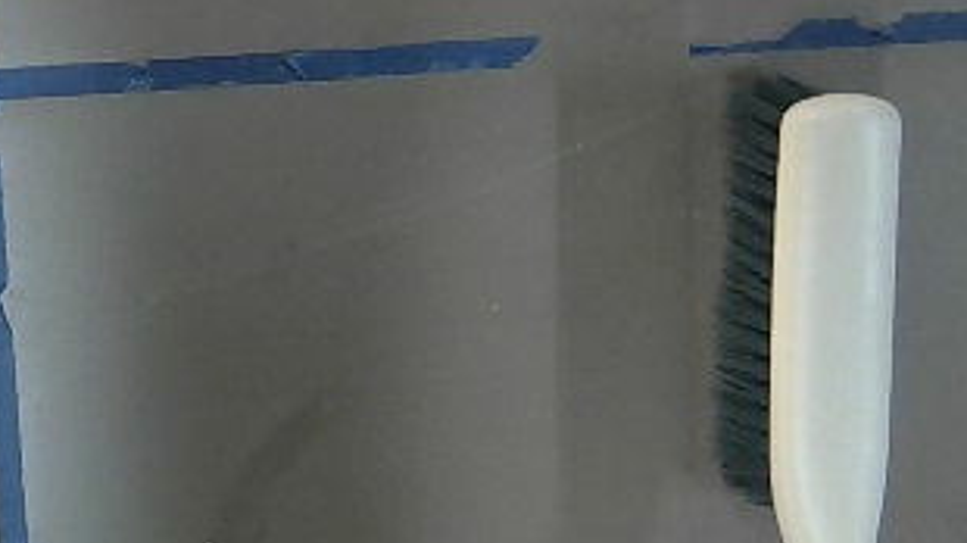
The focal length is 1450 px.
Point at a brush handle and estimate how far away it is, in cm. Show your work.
Location: (843, 138)
Edges: (779, 515), (878, 519)
Span in pixels = sqrt((878 - 779)**2 + (519 - 515)**2) = 99 px
True span ~ 3.2 cm
Depth = focal length * true span / span in pixels = 1450 * 3.2 / 99 = 46.9 cm
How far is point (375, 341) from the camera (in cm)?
48.9
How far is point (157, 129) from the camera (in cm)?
47.3
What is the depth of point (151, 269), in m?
0.479
